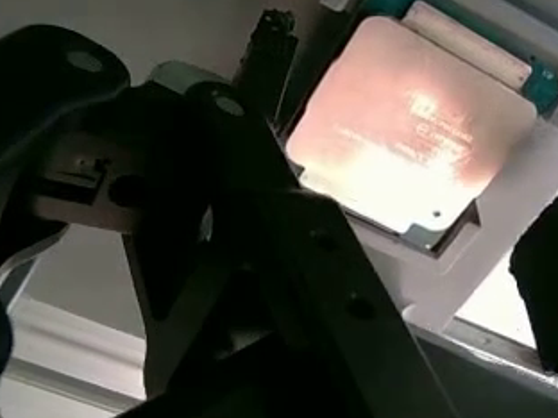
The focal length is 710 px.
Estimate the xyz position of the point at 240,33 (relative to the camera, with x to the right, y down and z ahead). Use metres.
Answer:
(-0.008, -0.038, 0.154)

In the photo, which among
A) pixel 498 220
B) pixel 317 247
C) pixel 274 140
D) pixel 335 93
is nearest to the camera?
pixel 317 247

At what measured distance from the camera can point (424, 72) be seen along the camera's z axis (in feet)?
0.453

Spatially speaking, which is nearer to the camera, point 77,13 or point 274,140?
point 274,140

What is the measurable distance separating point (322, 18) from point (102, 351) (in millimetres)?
129

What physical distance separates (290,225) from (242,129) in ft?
0.084

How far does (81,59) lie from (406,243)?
9.1cm

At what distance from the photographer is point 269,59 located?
0.429 feet

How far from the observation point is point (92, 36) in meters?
0.159

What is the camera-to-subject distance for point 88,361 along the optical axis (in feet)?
0.753

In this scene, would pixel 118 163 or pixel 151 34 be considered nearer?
pixel 118 163

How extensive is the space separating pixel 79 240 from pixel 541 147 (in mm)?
119

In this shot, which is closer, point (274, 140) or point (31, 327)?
point (274, 140)

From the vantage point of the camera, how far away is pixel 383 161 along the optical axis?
15.1 cm

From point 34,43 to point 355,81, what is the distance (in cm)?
6.2

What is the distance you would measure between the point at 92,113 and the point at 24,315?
0.450 feet

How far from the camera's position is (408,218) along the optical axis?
0.525 feet

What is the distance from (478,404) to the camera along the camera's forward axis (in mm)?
81

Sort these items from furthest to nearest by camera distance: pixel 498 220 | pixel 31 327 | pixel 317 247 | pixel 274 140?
pixel 31 327, pixel 498 220, pixel 274 140, pixel 317 247

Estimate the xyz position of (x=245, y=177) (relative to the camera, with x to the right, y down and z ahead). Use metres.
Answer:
(-0.004, -0.004, 0.097)

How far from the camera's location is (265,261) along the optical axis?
0.085 meters

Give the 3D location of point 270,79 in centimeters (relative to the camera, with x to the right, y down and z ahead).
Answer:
(-0.1, -2.3, 12.9)

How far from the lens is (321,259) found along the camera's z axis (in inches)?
3.28
